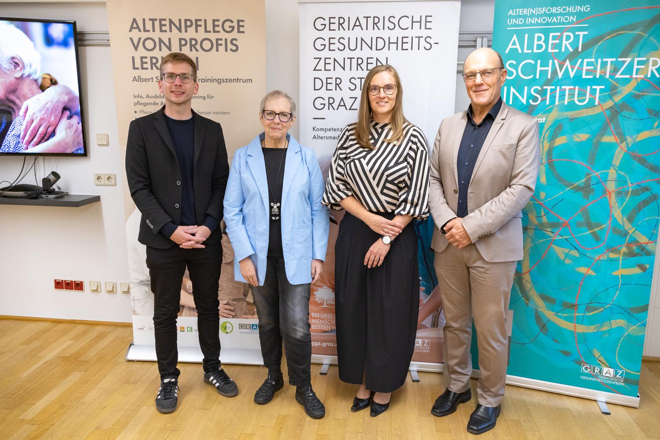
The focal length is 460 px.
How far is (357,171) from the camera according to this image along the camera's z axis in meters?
2.22

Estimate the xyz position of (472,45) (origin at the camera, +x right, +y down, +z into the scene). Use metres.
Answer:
(0.86, -1.06, 2.82)

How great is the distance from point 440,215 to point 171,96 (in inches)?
56.9

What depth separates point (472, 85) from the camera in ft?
7.14

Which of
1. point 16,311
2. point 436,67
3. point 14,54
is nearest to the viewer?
point 436,67

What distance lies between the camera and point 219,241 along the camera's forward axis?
2498 mm

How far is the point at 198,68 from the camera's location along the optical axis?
2754mm

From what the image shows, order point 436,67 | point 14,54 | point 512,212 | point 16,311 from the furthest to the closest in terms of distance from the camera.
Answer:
point 16,311, point 14,54, point 436,67, point 512,212

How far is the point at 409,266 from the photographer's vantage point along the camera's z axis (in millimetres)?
2289

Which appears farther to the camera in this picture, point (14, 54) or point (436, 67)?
point (14, 54)

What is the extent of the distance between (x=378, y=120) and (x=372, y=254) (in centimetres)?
67

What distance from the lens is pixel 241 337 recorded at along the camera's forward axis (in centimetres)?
301

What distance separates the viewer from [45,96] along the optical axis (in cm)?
311

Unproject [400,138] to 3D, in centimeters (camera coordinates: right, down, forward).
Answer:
(34, -39, 221)

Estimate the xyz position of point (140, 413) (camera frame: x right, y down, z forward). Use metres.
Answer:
(-1.00, 1.02, 2.44)

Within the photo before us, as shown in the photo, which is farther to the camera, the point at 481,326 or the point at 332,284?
the point at 332,284

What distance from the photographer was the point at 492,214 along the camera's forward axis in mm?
2125

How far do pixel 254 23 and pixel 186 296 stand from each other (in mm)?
1733

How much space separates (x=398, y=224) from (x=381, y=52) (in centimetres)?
104

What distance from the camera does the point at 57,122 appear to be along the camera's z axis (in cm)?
316

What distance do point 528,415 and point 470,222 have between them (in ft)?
3.70

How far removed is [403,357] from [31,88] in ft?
9.66

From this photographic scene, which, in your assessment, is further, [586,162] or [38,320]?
[38,320]
